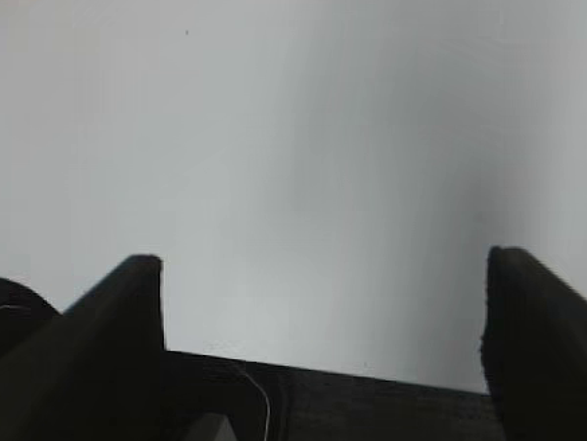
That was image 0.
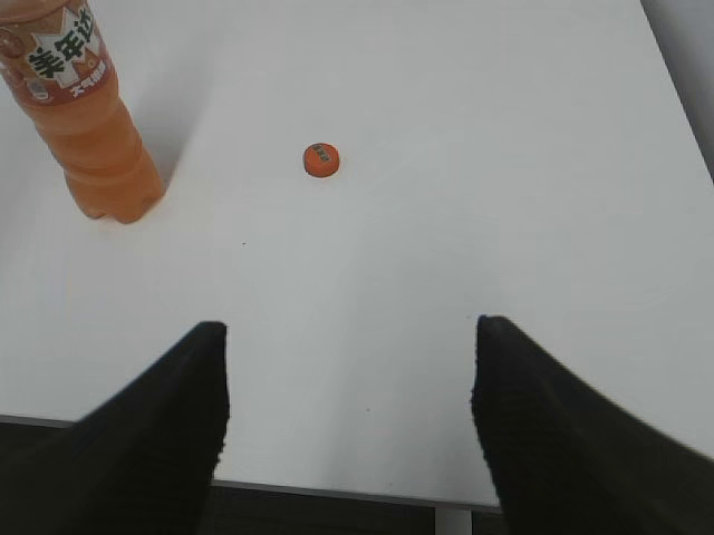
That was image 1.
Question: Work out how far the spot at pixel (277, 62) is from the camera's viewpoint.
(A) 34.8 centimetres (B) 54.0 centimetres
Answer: B

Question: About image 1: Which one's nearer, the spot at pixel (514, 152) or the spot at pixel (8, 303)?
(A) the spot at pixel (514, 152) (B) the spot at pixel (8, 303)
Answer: B

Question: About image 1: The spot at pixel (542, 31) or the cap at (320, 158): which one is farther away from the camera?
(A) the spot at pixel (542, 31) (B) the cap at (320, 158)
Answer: A

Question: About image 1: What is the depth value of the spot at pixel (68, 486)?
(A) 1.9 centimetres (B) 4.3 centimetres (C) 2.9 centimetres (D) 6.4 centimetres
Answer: D

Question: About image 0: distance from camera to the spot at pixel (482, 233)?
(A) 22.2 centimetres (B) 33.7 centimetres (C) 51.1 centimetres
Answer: B

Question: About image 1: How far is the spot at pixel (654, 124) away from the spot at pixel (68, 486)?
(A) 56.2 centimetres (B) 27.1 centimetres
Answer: A

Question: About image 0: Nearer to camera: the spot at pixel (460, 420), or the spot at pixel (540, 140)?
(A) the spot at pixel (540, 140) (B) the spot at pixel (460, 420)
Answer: A

